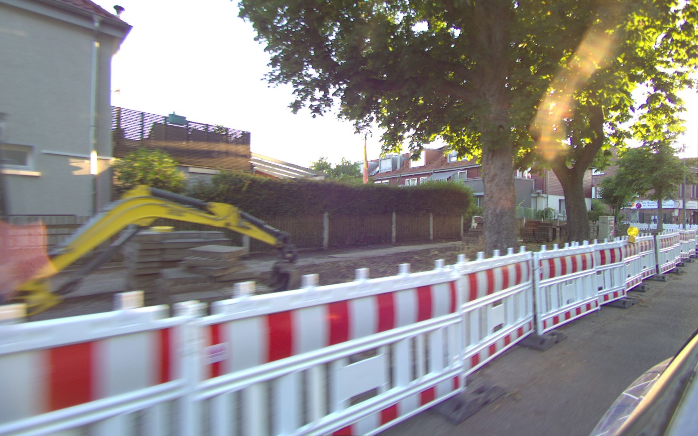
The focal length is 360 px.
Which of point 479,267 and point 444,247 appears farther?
point 444,247

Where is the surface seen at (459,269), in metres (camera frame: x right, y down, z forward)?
(2.42, 1.12, 7.55)

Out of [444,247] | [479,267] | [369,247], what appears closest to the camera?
[479,267]

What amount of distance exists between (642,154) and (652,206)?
113 ft

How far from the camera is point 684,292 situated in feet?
23.9

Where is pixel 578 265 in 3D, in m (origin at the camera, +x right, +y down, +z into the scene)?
(3.48, 0.74, 5.36)

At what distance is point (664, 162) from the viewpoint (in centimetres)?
2100

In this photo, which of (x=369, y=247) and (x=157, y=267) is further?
(x=369, y=247)

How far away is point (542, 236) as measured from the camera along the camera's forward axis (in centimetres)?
1357

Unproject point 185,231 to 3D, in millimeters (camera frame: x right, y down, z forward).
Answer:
(-2312, 250, 5245)

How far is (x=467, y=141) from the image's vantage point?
14.8 metres

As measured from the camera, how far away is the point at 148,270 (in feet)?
15.5

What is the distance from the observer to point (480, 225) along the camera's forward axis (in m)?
10.6

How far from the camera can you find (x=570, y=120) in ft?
37.3

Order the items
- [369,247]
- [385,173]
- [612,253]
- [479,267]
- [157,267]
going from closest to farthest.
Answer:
[157,267] → [612,253] → [479,267] → [369,247] → [385,173]

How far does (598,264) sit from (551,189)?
1005 inches

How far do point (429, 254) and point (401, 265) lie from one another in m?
1.68

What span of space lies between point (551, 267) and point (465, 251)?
4.23 metres

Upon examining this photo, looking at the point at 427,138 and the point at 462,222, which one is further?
the point at 462,222

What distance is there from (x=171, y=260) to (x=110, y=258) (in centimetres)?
112

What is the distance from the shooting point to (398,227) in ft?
45.2

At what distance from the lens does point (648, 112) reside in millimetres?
12240

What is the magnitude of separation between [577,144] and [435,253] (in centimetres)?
820
